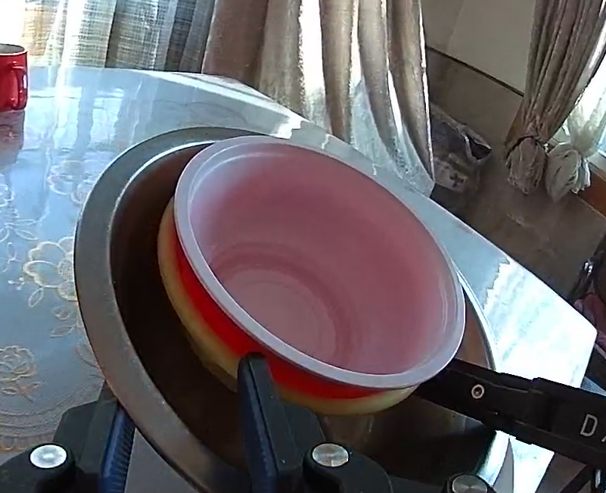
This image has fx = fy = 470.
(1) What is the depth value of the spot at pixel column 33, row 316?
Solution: ~27.4 centimetres
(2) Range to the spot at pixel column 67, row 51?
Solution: ~97.4 centimetres
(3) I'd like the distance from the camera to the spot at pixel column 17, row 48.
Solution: ~50.4 centimetres
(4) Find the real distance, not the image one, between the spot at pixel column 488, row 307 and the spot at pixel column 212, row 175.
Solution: ~47.7 centimetres
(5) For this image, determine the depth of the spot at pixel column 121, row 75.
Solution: ~82.7 centimetres
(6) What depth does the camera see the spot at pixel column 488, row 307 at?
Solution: ~54.3 centimetres
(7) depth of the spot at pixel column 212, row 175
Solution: ~16.0 centimetres
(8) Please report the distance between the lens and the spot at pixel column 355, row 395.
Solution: ~12.8 centimetres
